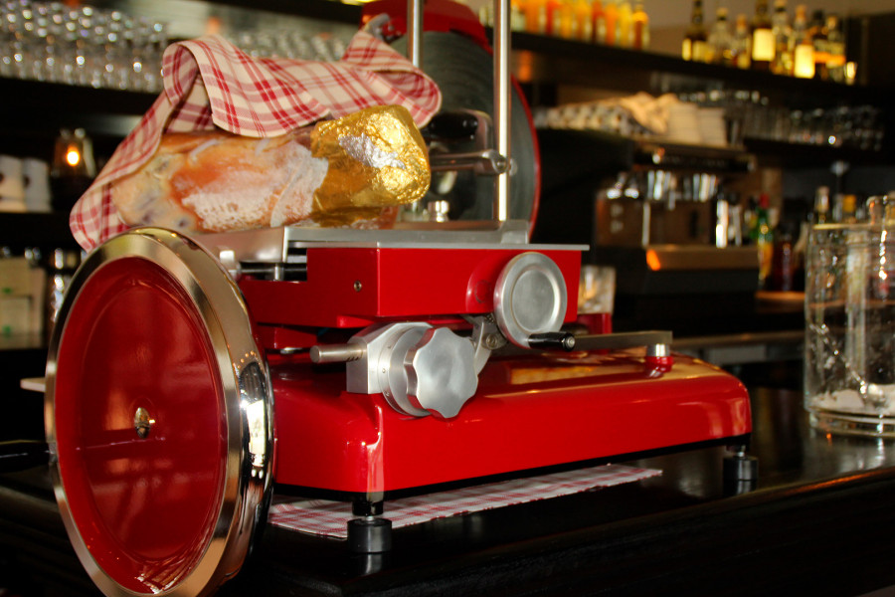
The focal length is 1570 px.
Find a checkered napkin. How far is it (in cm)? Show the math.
Location: (452, 500)
Edges: (268, 521), (658, 471)
Size in the image = √((658 - 268)² + (521 - 471)²) = 393 px
True size ≈ 34.9 cm
Distance = focal length · true size / size in the image = 1570 · 34.9 / 393 = 139.4 cm
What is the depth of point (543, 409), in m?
1.35
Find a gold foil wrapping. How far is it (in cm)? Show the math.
Location: (369, 163)
Edges: (312, 216), (414, 123)
Size in the image = √((414 - 312)² + (216 - 123)²) = 138 px
True size ≈ 11.8 cm
Distance = focal length · true size / size in the image = 1570 · 11.8 / 138 = 134.2 cm
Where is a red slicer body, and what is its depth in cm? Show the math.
Location: (507, 386)
Edges: (261, 342), (750, 422)
Size in the image = √((750 - 261)² + (422 - 342)²) = 496 px
True size ≈ 41.8 cm
Distance = focal length · true size / size in the image = 1570 · 41.8 / 496 = 132.3 cm
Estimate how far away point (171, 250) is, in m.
1.22
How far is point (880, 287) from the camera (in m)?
1.74
